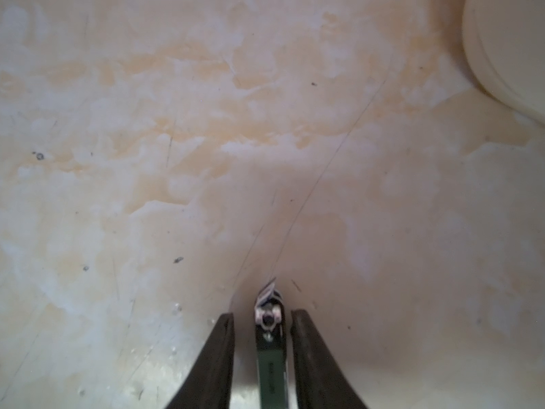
Estimate depth: the spot at pixel column 72, row 319. Answer in a sentence.
The spot at pixel column 72, row 319 has a depth from the camera of 9.7cm.
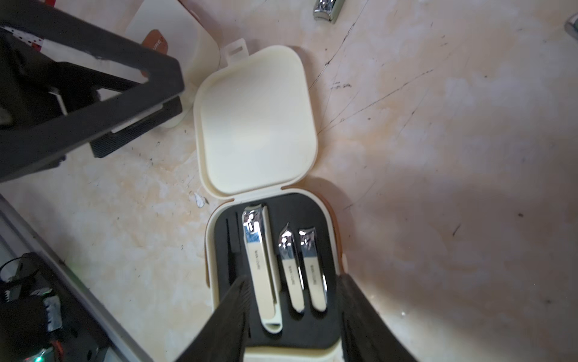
Estimate depth: the spot at pixel column 132, row 229. Answer in a sentence.
The spot at pixel column 132, row 229 has a depth from the camera of 22.9cm.
